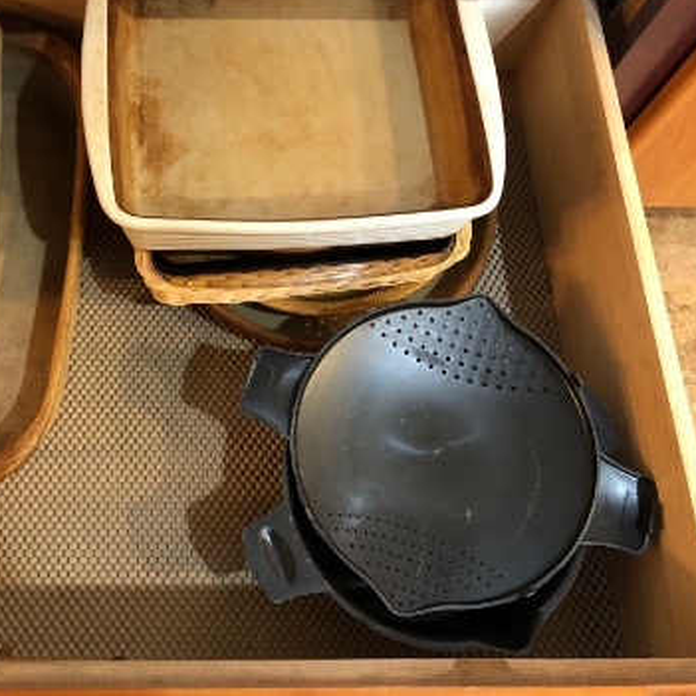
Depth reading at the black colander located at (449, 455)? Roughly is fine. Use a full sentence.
The distance between the camera and the black colander located at (449, 455) comes out to 109 centimeters.
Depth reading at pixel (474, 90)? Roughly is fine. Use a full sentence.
The distance between the camera and pixel (474, 90) comes out to 106 centimeters.
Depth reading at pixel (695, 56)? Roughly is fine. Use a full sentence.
The distance between the camera and pixel (695, 56) comes out to 112 centimeters.
